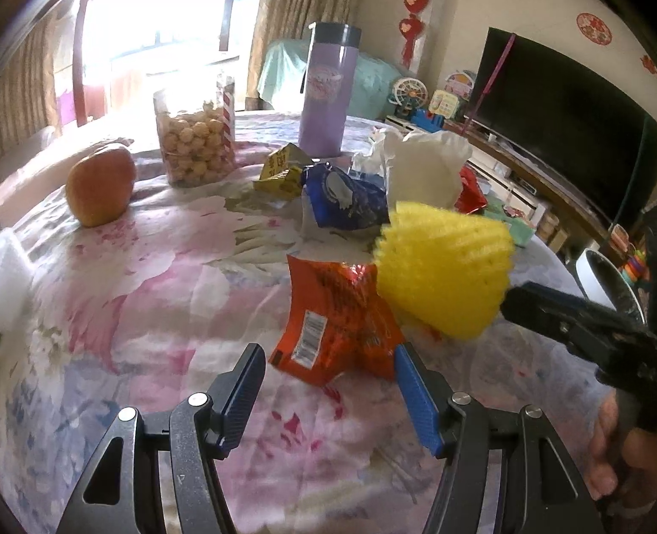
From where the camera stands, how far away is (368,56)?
1529mm

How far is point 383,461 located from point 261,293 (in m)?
0.124

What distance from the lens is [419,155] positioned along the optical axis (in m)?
0.157

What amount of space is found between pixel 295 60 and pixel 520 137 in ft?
5.065

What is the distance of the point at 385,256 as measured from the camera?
12.7 centimetres

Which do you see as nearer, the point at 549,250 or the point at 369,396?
the point at 369,396

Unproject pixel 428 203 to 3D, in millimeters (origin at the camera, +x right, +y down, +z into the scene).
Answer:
(70, -45, 172)

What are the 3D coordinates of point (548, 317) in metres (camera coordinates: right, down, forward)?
(0.106, 0.022, 0.092)

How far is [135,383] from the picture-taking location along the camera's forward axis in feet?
0.363

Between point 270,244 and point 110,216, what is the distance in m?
0.189

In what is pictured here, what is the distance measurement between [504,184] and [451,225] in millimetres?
1333

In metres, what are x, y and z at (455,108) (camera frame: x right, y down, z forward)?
(0.775, -0.993, 1.273)

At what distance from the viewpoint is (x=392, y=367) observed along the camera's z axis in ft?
0.428

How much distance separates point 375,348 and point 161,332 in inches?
5.04

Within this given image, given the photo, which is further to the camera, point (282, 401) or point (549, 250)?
point (549, 250)

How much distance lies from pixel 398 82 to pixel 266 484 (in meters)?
1.929

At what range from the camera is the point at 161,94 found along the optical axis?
0.175 m

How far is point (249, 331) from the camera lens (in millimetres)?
148

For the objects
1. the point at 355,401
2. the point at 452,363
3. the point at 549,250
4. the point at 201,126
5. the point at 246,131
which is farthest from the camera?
the point at 246,131

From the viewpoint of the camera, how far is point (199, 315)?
0.149m

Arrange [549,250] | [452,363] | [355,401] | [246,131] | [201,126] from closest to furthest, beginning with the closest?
1. [355,401]
2. [452,363]
3. [201,126]
4. [549,250]
5. [246,131]

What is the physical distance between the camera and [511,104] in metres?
0.990

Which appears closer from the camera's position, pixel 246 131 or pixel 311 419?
pixel 311 419
